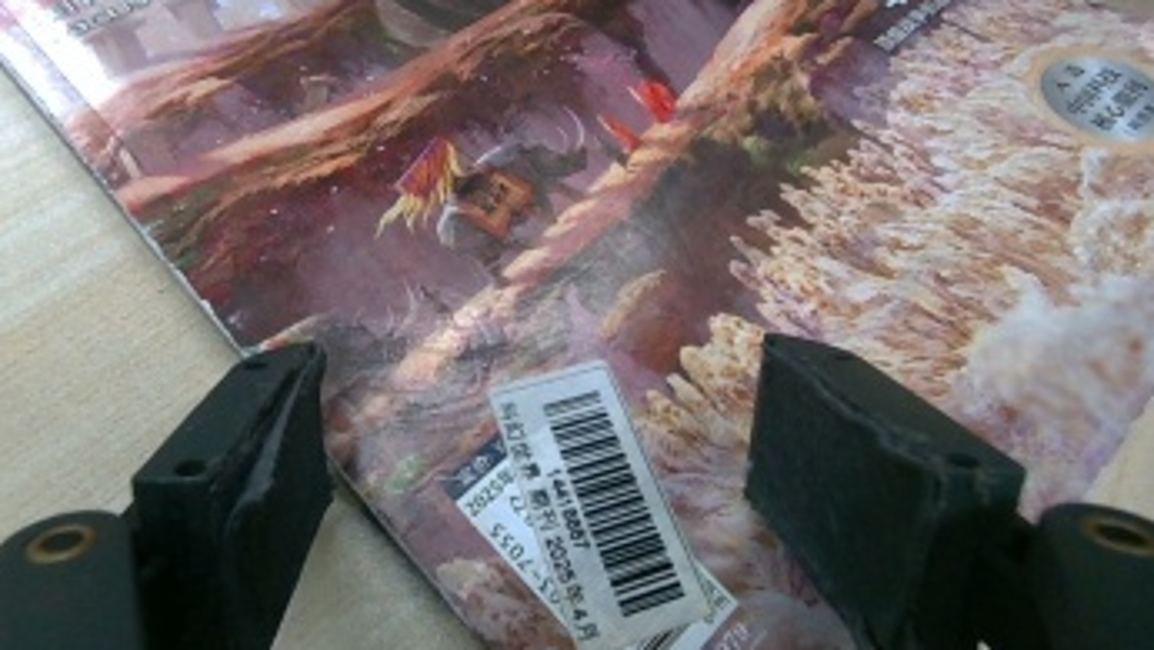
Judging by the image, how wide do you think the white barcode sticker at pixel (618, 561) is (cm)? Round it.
Approx. 2 cm
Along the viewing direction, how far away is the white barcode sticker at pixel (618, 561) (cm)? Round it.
Approx. 10 cm
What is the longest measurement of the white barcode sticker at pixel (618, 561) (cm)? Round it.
Approx. 4 cm
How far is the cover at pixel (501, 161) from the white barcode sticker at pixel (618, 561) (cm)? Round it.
Approx. 7 cm
